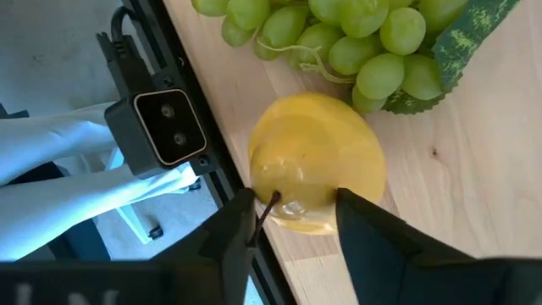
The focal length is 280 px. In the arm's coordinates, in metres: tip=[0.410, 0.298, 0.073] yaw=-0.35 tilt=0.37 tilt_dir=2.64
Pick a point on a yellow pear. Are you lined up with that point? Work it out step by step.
Yellow pear: pixel (318, 159)
Spot straight below the gripper: (296, 198)
Gap right in the image ≈ 0.006 m
Gap up in the image ≈ 0.013 m
Image right, in the arm's axes = (cos(yaw), sin(yaw)) = (cos(-0.35), sin(-0.35)) = (0.939, -0.343)
Image up, in the arm's axes = (-sin(yaw), cos(yaw)) = (0.343, 0.939)
Move = gap right · image right + gap up · image up = 0.006 · (0.939, -0.343) + 0.013 · (0.343, 0.939) = (0.010, 0.010) m
New position = tip + move = (0.410, 0.298) + (0.010, 0.010) = (0.420, 0.308) m
Distance to move = √(0.010² + 0.010²) = 0.014 m
Lined up (within 0.02 m)? 0.014 < 0.02, so yes
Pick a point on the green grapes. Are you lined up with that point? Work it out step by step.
Green grapes: pixel (356, 42)
Spot straight below the gripper: (296, 198)
Gap right in the image ≈ 0.015 m
Gap up in the image ≈ 0.060 m
Image right, in the arm's axes = (cos(yaw), sin(yaw)) = (cos(-0.35), sin(-0.35)) = (0.939, -0.343)
Image up, in the arm's axes = (-sin(yaw), cos(yaw)) = (0.343, 0.939)
Move = gap right · image right + gap up · image up = 0.015 · (0.939, -0.343) + 0.060 · (0.343, 0.939) = (0.035, 0.051) m
New position = tip + move = (0.410, 0.298) + (0.035, 0.051) = (0.445, 0.349) m
Distance to move = √(0.035² + 0.051²) = 0.062 m
Lined up (within 0.02 m)? 0.062 ≥ 0.02, so no
